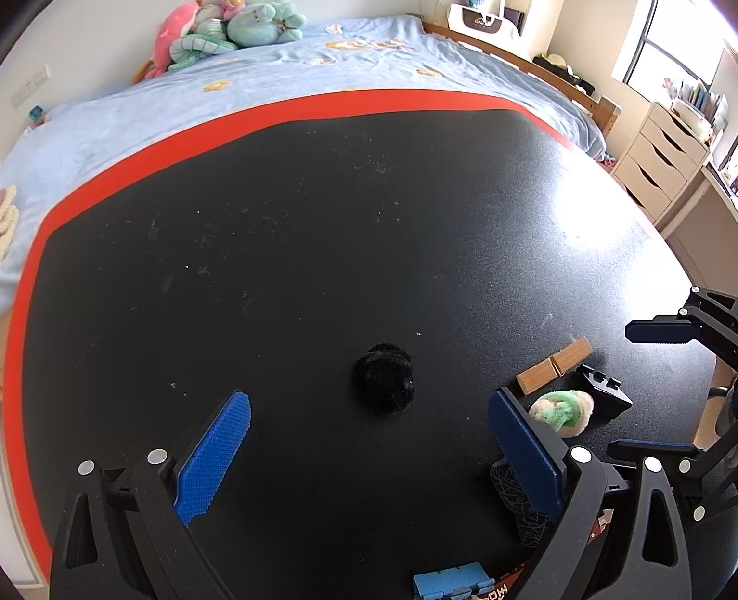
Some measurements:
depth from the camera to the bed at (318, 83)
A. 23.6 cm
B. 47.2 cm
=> B.
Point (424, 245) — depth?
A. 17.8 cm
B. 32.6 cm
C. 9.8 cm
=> A.
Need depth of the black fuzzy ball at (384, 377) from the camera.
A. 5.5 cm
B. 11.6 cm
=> B.
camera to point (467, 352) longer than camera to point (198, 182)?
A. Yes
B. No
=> B.
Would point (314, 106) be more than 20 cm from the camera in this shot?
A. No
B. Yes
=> B.
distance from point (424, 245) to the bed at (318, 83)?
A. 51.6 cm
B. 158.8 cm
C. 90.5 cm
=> A.
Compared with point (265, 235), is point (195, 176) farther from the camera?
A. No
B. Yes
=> B.
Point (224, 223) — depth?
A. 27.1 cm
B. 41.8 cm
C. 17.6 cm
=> C.
